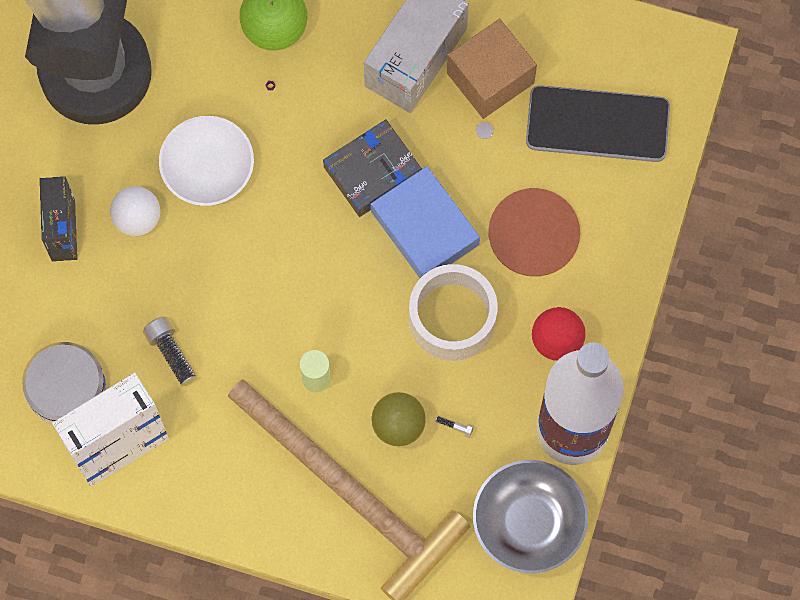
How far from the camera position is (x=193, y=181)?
2.712m

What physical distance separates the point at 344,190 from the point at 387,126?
85 mm

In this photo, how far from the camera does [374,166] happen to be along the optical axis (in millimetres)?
2692

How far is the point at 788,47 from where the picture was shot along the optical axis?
3.718 m

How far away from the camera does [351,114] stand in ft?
8.982

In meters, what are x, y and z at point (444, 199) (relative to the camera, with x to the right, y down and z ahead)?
(0.048, -0.108, 2.679)

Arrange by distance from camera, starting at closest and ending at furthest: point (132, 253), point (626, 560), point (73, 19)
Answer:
point (73, 19), point (132, 253), point (626, 560)

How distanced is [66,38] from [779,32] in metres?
1.493

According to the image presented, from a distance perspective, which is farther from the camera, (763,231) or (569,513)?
(763,231)

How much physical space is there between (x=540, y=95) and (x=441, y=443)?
1.321ft

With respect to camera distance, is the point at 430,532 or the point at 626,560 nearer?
the point at 430,532

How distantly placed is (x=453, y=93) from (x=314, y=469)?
45.0 centimetres

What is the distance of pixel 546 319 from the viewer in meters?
2.621

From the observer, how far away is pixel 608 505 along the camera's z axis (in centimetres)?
352.9

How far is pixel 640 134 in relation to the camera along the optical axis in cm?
272.2

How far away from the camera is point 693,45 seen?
275.9 centimetres

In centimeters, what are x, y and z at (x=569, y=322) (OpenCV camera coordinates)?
(17.7, 2.4, 261.6)
